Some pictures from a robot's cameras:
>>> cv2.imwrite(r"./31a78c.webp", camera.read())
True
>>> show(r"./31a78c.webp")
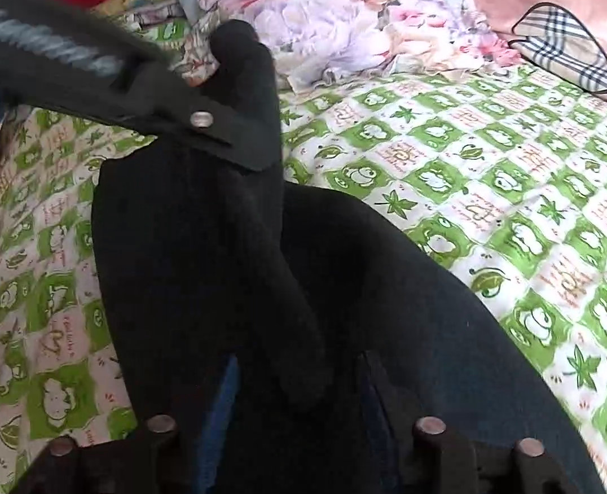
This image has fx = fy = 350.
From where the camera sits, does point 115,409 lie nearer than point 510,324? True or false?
True
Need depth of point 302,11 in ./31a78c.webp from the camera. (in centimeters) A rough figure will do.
34
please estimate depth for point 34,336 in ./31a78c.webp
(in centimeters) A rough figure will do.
16
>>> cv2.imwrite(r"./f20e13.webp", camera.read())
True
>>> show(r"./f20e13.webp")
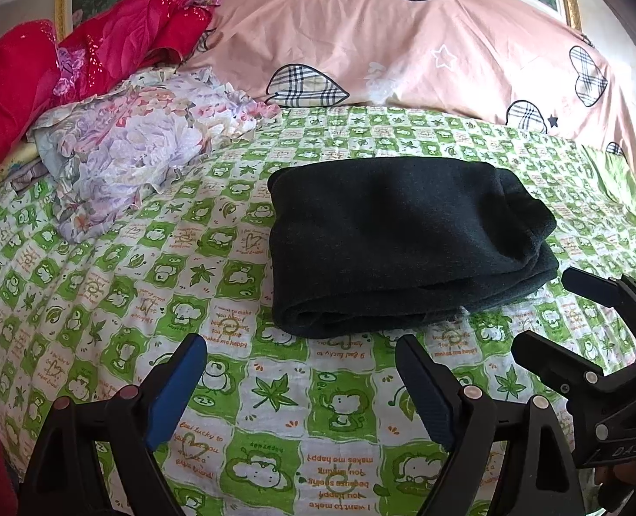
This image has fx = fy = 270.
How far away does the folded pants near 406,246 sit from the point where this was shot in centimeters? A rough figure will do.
17
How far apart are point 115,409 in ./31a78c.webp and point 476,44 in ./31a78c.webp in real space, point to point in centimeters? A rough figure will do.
55
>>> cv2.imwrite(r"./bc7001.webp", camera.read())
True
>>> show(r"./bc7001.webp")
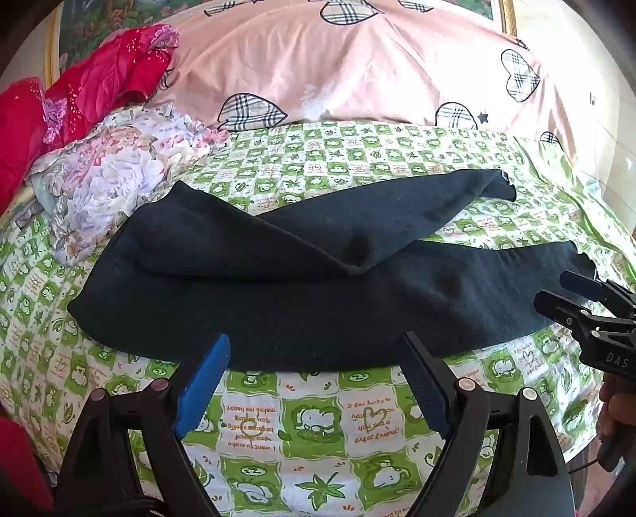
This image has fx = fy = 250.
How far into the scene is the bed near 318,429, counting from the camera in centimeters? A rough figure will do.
14
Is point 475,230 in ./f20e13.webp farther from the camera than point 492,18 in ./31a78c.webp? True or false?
False
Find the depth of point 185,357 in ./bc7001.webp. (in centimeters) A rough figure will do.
18
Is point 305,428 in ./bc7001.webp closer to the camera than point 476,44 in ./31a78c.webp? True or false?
True
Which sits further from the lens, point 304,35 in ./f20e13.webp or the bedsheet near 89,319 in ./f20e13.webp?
point 304,35 in ./f20e13.webp
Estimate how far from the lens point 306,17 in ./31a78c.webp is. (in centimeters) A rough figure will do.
34
